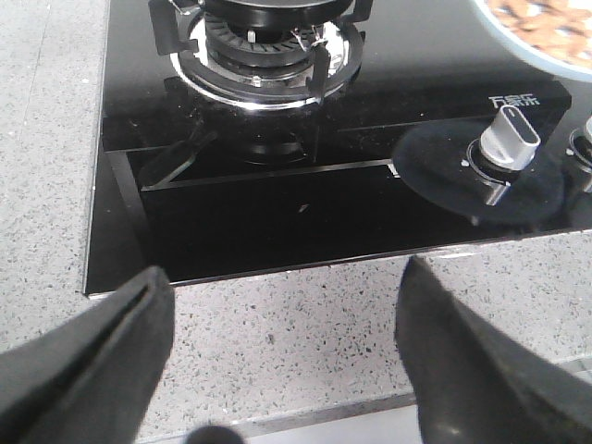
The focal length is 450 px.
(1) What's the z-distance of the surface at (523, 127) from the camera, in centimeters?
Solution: Somewhere near 33.9cm.
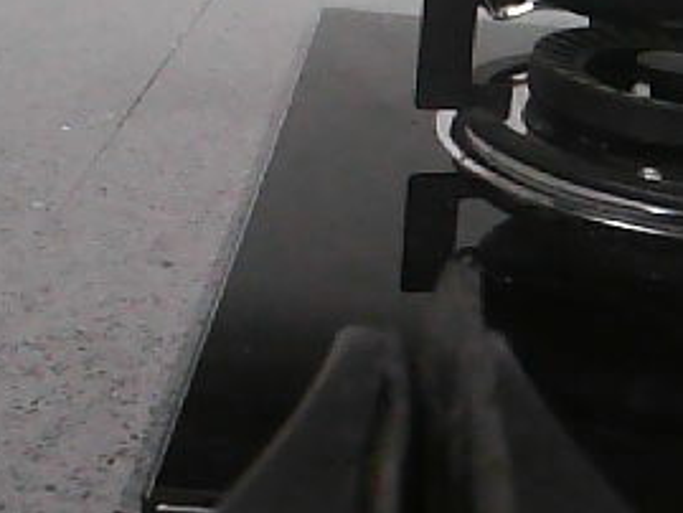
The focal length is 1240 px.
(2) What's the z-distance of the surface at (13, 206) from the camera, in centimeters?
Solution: Somewhere near 40.5cm.
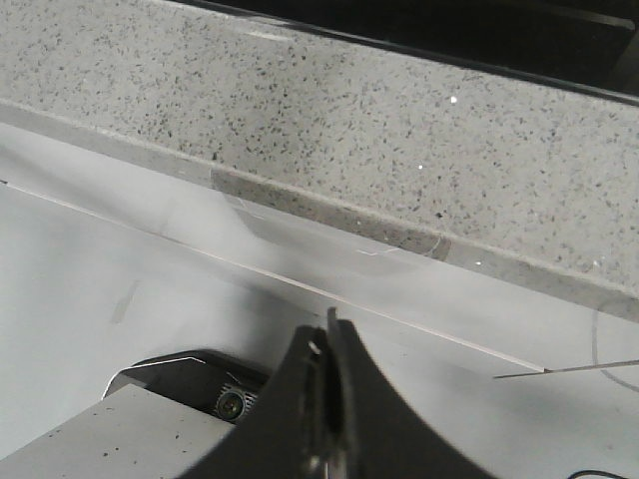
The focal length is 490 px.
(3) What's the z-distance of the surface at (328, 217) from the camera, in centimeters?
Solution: Somewhere near 24.3cm.
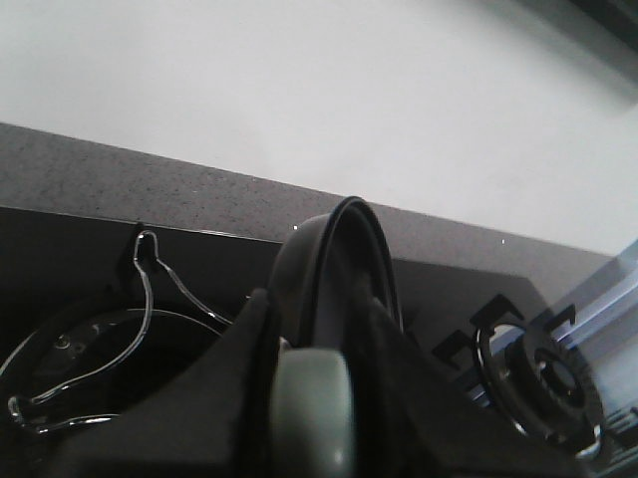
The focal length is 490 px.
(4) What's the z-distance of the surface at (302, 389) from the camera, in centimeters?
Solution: Somewhere near 8.7cm.
